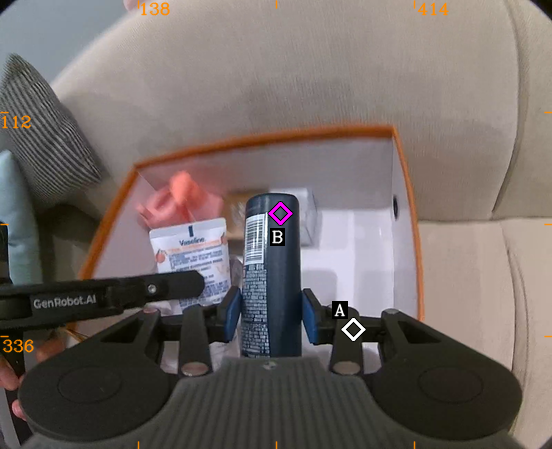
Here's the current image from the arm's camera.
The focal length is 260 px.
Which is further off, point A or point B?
Point B
